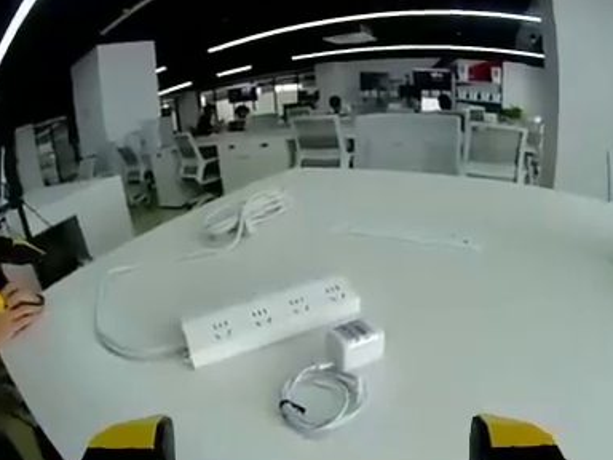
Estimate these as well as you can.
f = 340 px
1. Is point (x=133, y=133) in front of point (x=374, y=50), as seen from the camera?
Yes.
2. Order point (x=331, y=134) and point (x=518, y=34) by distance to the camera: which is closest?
point (x=331, y=134)
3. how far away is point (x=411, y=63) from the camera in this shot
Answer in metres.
5.04
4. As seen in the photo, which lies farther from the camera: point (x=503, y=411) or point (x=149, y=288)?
point (x=149, y=288)
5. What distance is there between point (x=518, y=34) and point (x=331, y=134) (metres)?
4.53
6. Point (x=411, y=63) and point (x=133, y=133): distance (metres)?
4.45
